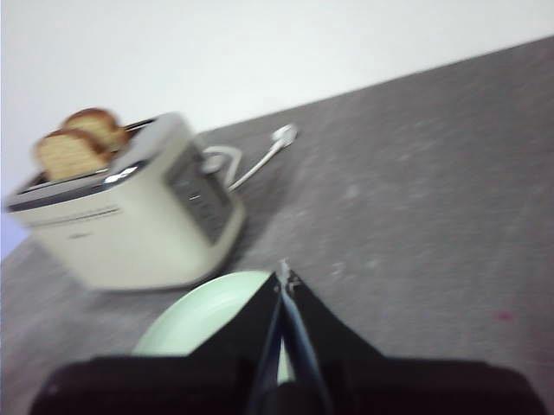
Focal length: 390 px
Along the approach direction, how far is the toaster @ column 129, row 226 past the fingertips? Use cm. Around 26.6 cm
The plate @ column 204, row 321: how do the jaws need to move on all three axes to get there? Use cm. Left 8.6 cm, down 19.9 cm, forward 23.7 cm
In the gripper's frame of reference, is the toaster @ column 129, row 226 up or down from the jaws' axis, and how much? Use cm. Down 9.8 cm
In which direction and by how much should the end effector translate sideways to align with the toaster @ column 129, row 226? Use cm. Left 16.4 cm
